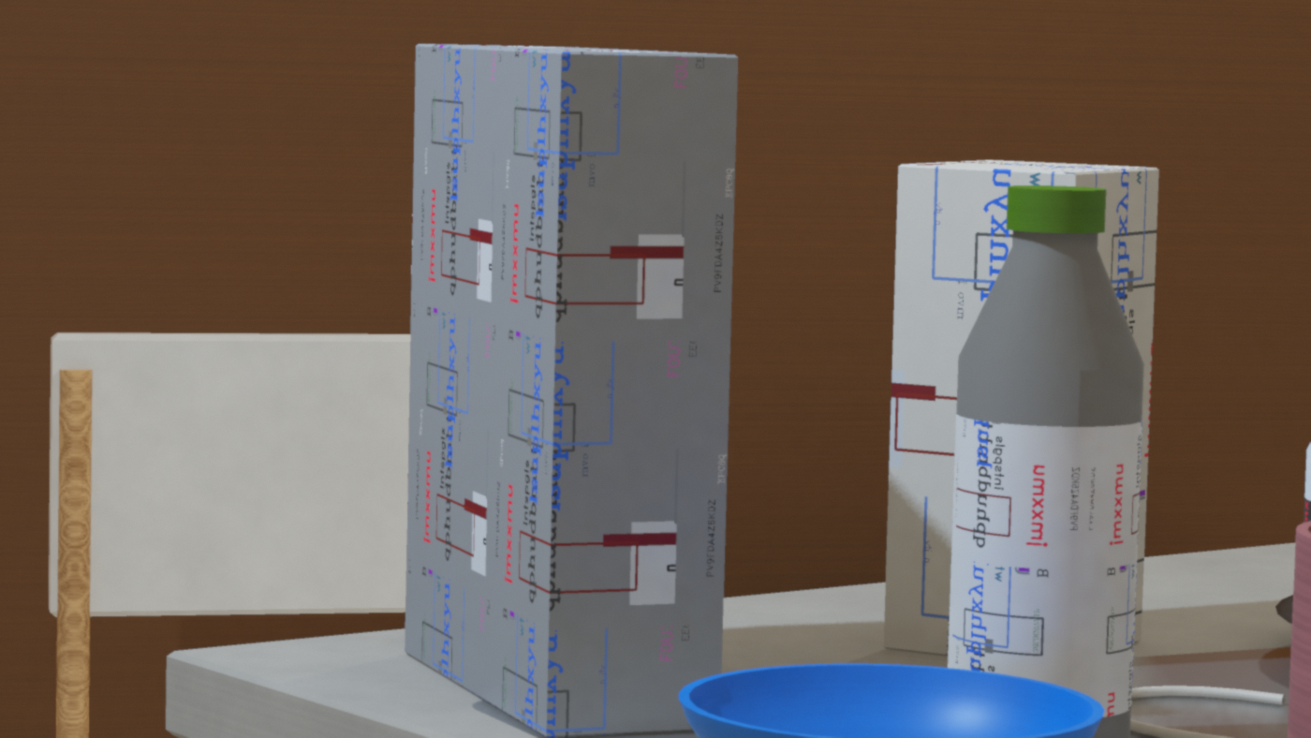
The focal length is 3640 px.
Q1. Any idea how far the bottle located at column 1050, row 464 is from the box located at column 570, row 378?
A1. Around 14.9 centimeters, point to point.

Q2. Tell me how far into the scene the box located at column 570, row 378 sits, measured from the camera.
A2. 111.6 centimeters, roughly.

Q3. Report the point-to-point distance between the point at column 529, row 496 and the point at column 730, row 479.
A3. It's about 285.5 centimeters.

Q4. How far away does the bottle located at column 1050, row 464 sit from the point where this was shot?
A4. Close to 109.0 centimeters.

